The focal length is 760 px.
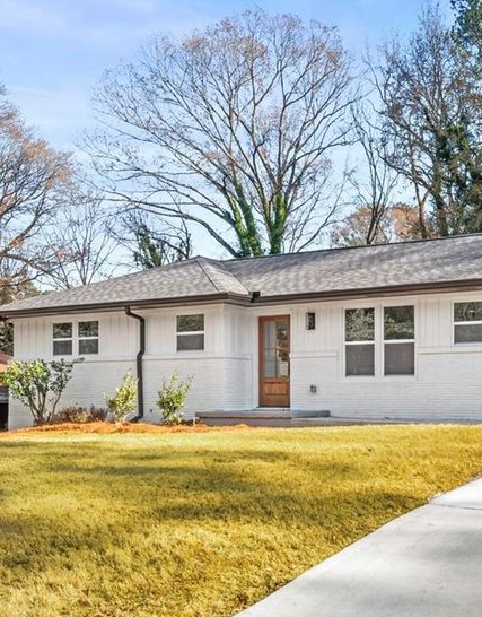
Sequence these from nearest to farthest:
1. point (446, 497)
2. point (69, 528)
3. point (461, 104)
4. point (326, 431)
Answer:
1. point (69, 528)
2. point (446, 497)
3. point (326, 431)
4. point (461, 104)

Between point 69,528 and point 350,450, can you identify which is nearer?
point 69,528

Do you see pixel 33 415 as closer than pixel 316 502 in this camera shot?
No

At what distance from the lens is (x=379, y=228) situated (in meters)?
32.3

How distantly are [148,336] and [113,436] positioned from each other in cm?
576

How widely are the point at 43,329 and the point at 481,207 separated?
15502 millimetres

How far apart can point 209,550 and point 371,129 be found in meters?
28.1

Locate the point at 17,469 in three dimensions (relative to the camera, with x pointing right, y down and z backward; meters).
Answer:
(-2.17, 1.56, -7.41)

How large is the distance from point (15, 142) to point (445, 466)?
76.0 feet

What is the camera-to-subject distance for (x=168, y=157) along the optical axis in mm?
31769

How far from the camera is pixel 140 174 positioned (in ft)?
104

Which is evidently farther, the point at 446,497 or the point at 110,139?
the point at 110,139

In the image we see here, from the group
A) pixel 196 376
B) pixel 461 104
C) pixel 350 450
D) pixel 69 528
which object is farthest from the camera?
pixel 461 104

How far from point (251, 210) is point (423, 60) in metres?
9.05

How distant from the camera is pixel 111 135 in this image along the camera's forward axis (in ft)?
103

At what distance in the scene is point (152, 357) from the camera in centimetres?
1726

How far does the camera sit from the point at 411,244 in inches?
712

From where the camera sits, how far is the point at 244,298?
1644 centimetres

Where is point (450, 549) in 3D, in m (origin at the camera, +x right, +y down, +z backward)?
(1.42, 1.63, -5.15)

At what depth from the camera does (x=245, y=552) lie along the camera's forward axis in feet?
16.4

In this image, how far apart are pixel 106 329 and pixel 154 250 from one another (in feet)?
48.7

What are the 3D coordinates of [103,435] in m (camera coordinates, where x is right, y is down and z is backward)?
(-2.25, 2.08, -12.46)

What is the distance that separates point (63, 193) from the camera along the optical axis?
1178 inches
